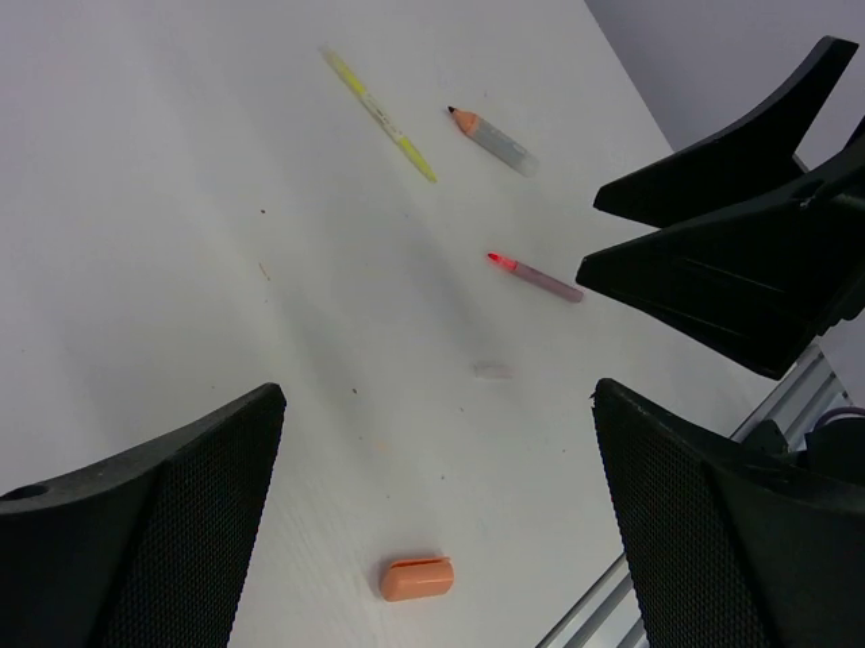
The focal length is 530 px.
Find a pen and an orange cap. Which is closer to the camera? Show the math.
Pen: at (331, 57), depth ≈ 44.0 cm
Orange cap: at (419, 577), depth ≈ 30.8 cm
Compare the depths: 30.8 < 44.0
Answer: orange cap
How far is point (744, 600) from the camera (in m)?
0.075
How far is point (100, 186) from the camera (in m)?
0.311
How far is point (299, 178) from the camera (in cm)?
38.3
